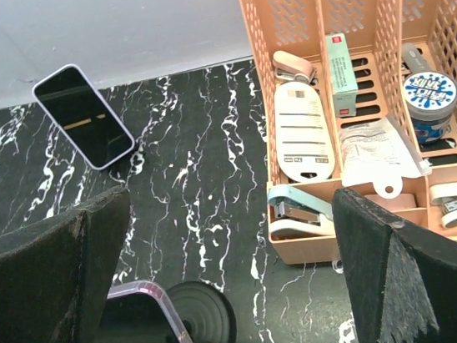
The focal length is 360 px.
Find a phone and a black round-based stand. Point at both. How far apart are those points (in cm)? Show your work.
Phone: at (77, 108), depth ~ 52.4 cm
Black round-based stand: at (202, 305), depth ~ 42.9 cm
Offset in the image plane ~ 31.3 cm
Depth offset = 52.4 - 42.9 = 9.5 cm
Distance = sqrt(offset in the image plane**2 + depth offset**2) = sqrt(31.3**2 + 9.5**2) = 32.7 cm
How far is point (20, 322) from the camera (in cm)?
7.6
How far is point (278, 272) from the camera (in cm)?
43.9
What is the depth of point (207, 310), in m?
0.426
